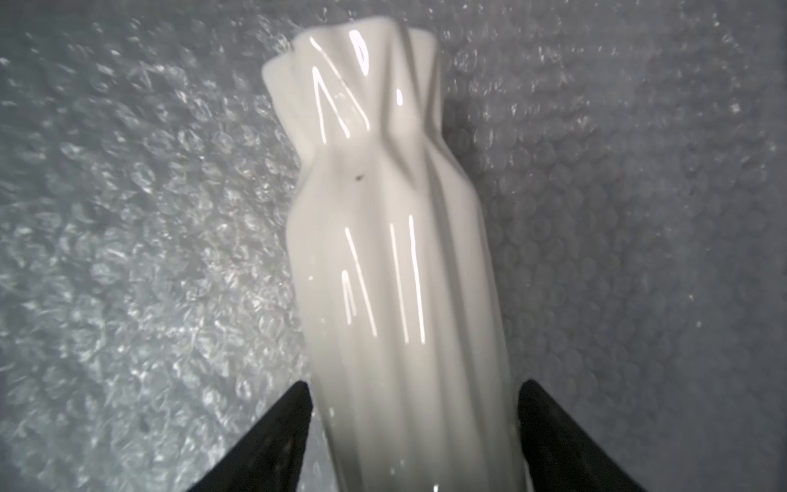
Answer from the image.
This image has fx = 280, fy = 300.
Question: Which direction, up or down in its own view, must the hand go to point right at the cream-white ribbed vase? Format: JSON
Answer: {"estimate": "up"}

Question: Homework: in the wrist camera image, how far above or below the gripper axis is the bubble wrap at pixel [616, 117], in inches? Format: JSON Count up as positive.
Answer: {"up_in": 3.1}

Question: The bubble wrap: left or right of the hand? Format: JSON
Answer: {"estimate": "right"}

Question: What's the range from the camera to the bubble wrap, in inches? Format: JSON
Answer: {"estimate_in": 5.0}

